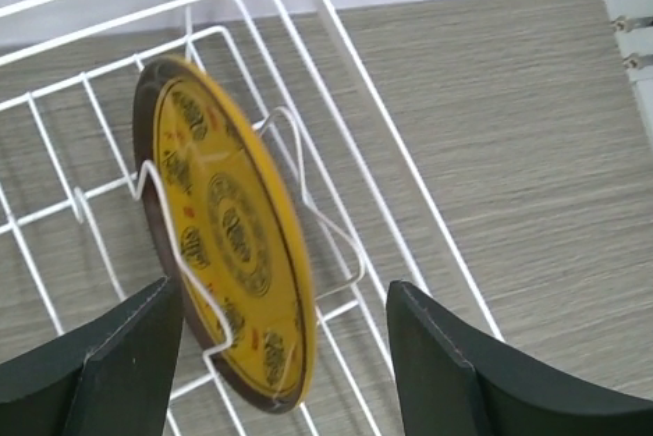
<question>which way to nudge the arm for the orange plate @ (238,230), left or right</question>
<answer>left</answer>
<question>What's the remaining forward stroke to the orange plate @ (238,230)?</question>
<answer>6.5 centimetres</answer>
